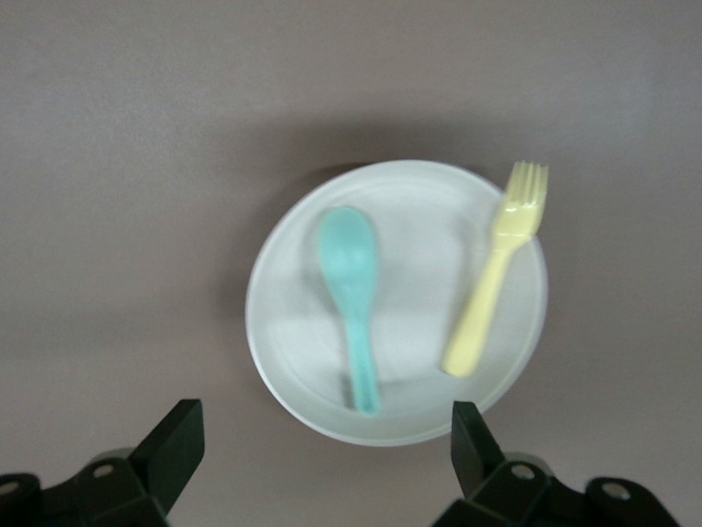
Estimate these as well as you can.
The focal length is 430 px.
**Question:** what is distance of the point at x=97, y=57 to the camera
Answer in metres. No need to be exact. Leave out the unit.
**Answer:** 0.23

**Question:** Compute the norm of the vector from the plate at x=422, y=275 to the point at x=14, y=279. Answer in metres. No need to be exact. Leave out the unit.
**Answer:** 0.25

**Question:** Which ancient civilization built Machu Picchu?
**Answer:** The Inca

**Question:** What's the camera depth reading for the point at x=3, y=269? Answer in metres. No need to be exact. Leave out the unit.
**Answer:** 0.25

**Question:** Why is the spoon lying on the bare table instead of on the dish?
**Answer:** The spoon isn't on the bare table; it is lying on the dish.

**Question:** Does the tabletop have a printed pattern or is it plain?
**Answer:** The tabletop is plain, with no printed pattern.

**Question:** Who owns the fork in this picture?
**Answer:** I can't tell from the photo who owns the fork.

